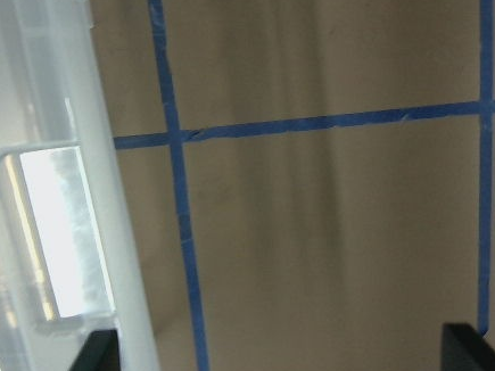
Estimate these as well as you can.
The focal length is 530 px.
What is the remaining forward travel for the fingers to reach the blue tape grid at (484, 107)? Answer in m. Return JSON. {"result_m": 0.245}
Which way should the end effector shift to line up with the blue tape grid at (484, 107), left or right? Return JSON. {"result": "right"}
